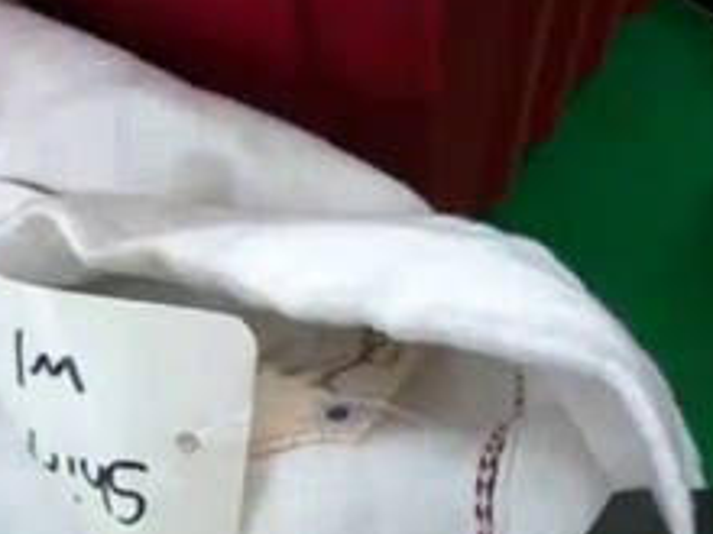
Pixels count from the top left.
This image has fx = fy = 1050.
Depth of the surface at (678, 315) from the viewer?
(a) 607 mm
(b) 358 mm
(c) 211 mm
(b)
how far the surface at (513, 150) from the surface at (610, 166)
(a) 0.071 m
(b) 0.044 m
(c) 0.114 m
(a)
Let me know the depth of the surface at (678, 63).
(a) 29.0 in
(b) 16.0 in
(b)
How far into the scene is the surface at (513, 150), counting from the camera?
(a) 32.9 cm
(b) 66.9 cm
(a)
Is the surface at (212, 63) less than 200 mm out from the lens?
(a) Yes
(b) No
(b)
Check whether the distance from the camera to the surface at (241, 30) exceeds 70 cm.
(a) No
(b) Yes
(a)
